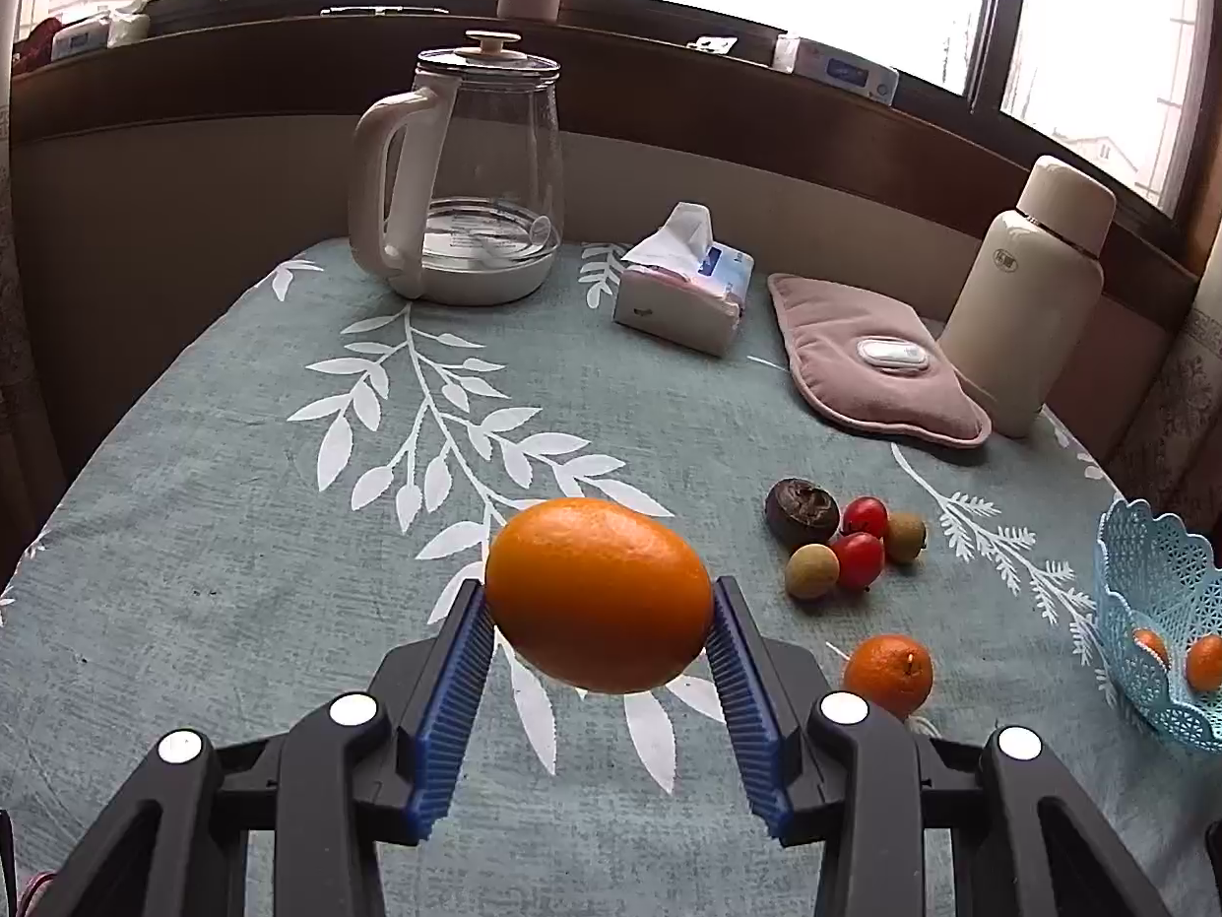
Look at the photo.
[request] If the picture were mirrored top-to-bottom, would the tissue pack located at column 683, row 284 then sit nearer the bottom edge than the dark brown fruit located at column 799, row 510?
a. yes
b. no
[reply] a
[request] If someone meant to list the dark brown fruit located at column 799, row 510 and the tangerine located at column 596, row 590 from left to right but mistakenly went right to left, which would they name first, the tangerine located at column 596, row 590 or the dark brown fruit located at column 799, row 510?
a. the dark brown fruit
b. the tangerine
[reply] a
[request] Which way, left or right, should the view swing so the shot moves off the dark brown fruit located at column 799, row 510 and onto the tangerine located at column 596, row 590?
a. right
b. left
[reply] b
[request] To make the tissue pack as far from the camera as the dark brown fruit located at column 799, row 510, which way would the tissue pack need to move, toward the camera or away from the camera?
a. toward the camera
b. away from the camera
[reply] a
